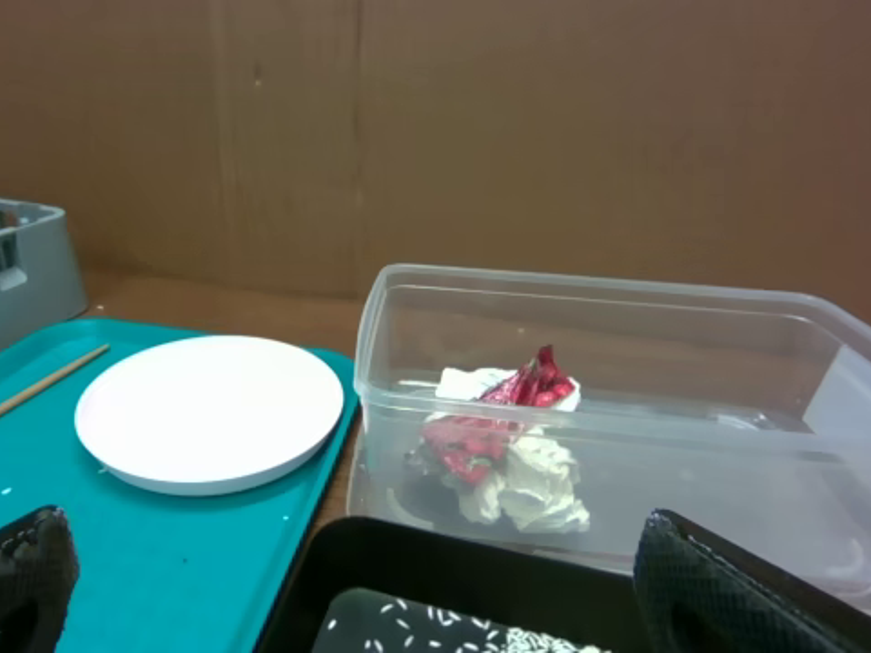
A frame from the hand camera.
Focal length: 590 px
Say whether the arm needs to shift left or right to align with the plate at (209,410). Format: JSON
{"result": "left"}

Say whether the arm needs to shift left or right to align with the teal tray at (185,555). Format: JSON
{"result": "left"}

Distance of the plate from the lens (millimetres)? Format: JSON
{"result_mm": 433}

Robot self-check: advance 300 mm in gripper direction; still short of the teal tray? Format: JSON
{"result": false}

